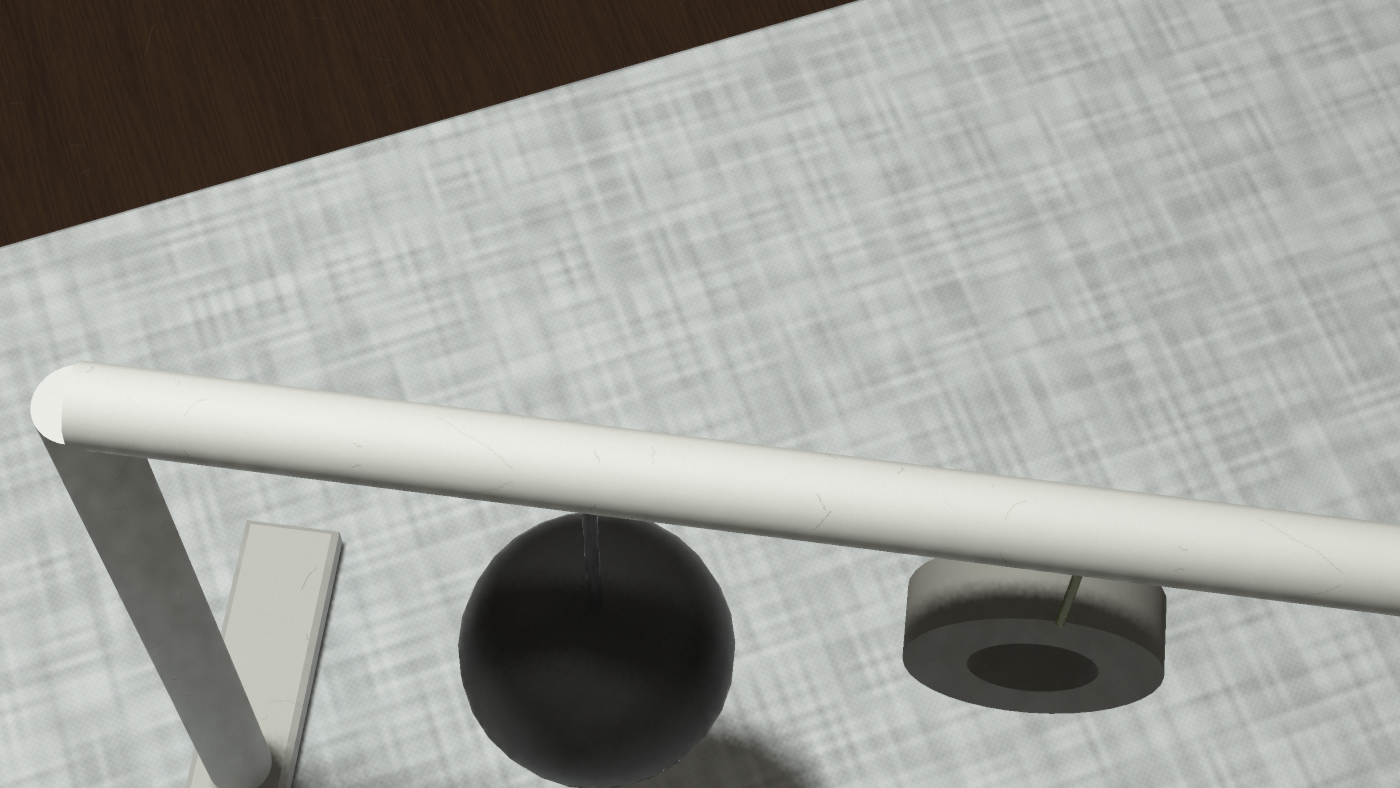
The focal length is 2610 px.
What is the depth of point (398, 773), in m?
0.803
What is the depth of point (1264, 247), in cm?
89.0
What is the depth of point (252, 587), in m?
0.817
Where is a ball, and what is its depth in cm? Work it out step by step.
Location: (601, 664)
Opposite edges: (459, 635), (732, 669)
Size in pixels = √((732 − 459)² + (669 − 635)²) = 275 px
Physical size ≈ 6.9 cm
Distance = focal length × physical size ÷ size in pixels = 2610 × 6.9 ÷ 275 = 65.5 cm
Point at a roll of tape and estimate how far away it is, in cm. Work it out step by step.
Location: (1026, 610)
Opposite edges: (905, 625), (1164, 658)
Size in pixels = √((1164 − 905)² + (658 − 625)²) = 261 px
Physical size ≈ 6.2 cm
Distance = focal length × physical size ÷ size in pixels = 2610 × 6.2 ÷ 261 = 62.0 cm
